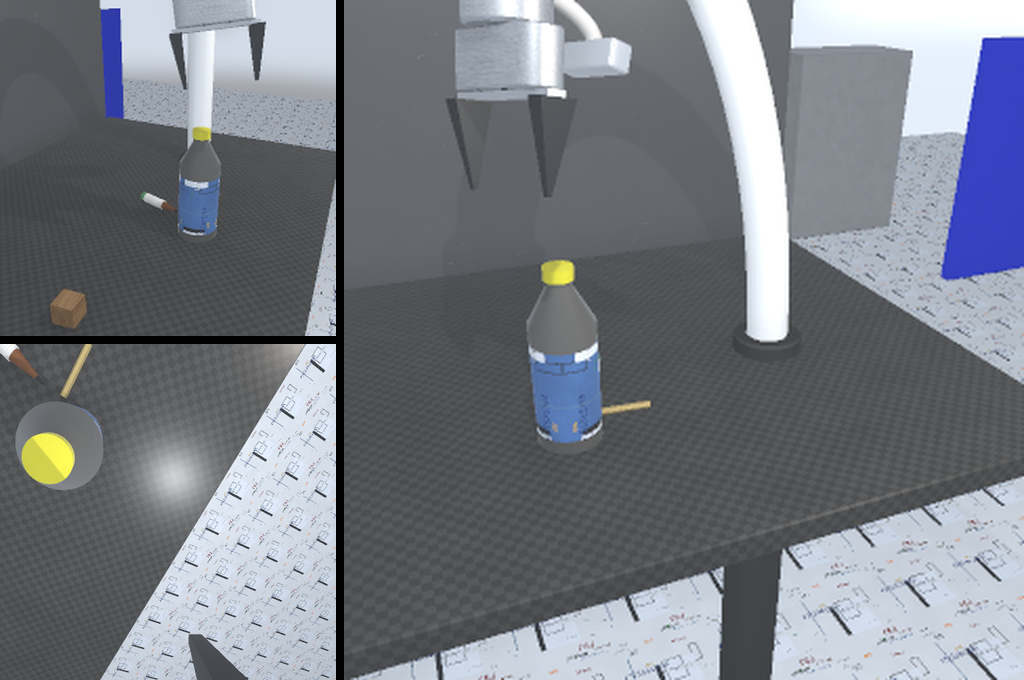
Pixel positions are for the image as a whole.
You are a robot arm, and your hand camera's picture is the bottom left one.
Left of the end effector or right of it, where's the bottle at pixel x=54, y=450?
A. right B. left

B

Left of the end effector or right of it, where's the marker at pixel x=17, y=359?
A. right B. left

B

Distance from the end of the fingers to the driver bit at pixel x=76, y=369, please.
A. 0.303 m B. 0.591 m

A

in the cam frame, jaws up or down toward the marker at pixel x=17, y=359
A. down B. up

B

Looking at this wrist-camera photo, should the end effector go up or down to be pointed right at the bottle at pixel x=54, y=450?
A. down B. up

B

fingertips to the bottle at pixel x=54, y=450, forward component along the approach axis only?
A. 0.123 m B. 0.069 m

B

